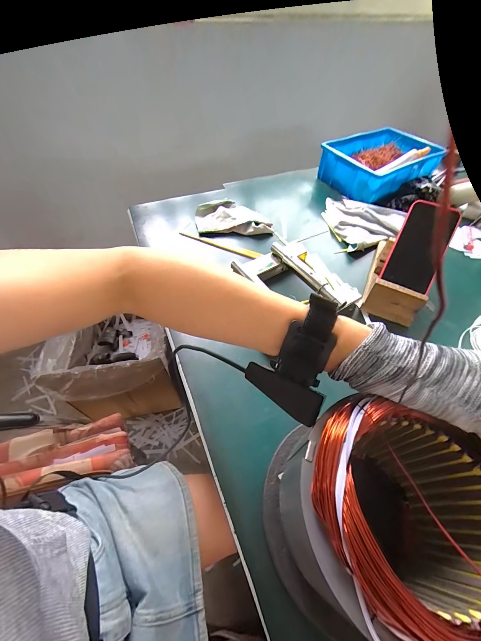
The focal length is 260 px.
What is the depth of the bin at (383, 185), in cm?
75.6
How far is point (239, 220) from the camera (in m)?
0.599
